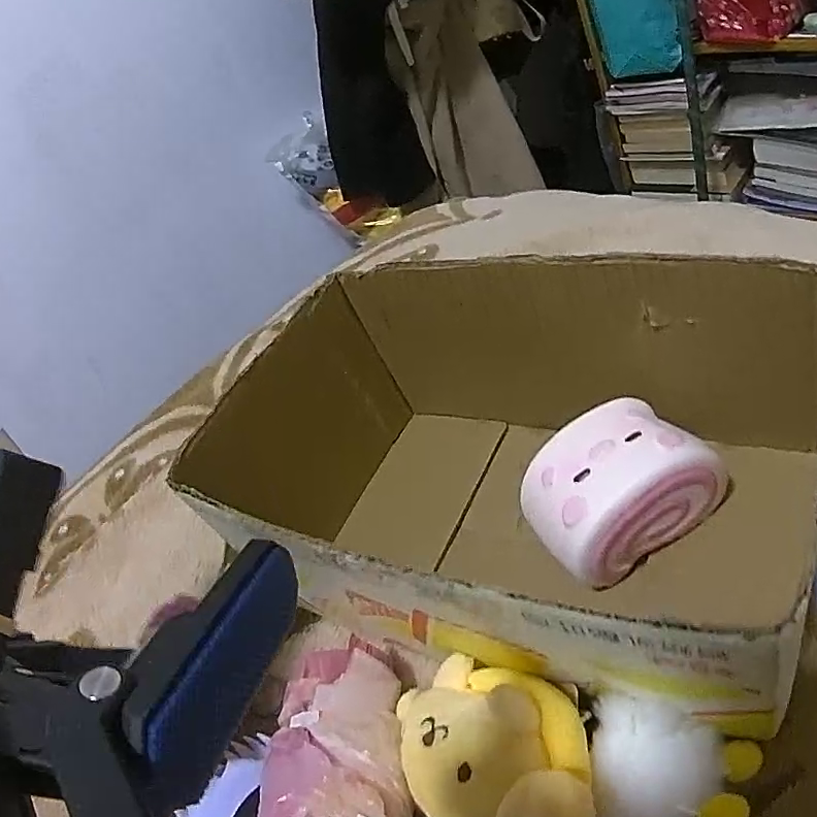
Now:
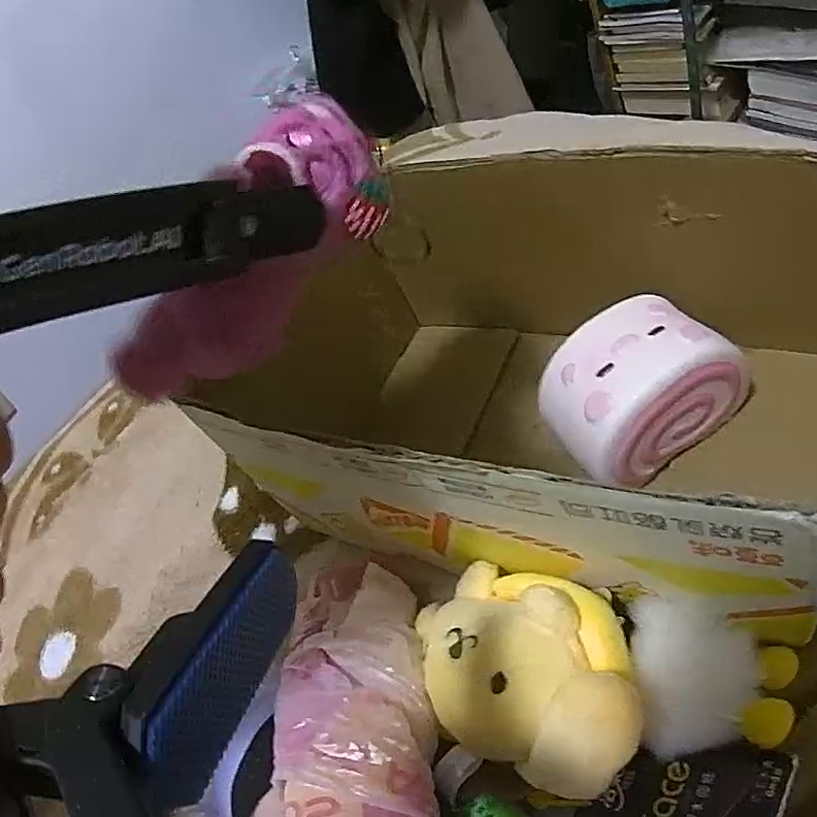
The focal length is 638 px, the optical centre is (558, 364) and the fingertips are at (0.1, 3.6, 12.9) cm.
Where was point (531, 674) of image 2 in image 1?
[494, 767]
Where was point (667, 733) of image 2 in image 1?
out of view
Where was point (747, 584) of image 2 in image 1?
[705, 689]
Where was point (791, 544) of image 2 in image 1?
[738, 661]
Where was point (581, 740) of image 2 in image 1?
out of view
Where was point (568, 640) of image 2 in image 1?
[531, 737]
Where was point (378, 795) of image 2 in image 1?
out of view
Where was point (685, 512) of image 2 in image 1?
[635, 630]
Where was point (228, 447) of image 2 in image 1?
[222, 532]
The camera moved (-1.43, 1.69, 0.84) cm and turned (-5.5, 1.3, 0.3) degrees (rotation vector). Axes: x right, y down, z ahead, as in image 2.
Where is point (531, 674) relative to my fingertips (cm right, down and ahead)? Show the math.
Match in image 1: (494, 767)
Lens distortion: too large to triangulate
Depth: about 16.2 cm
Right of the camera: about -0.7 cm
Down from the camera: about 8.6 cm
Offset = (right, down, depth) - fingertips = (-0.7, 8.6, 16.2) - (0.1, 3.6, 12.9) = (-0.8, 5.0, 3.3) cm
Is that point where the fingertips would close? no
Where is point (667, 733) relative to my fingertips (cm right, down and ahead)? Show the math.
Match in image 1: out of view, so can't triangulate
Depth: about 16.7 cm
Right of the camera: about 3.3 cm
Down from the camera: about 11.1 cm
Offset = (right, down, depth) - fingertips = (3.3, 11.1, 16.7) - (0.1, 3.6, 12.9) = (3.2, 7.5, 3.8) cm
Is that point where the fingertips would close? no
